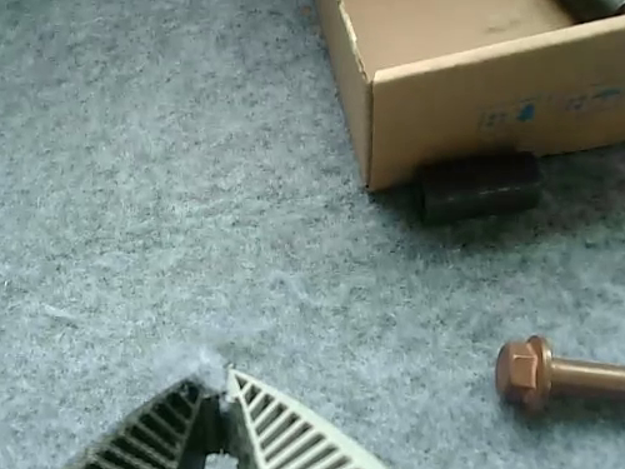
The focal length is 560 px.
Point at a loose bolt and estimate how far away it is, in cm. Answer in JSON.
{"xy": [568, 374], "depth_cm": 14.8}
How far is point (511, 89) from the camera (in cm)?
15.4
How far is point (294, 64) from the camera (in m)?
0.224
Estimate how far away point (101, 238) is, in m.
0.207
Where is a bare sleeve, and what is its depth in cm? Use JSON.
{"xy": [476, 185], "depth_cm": 17.2}
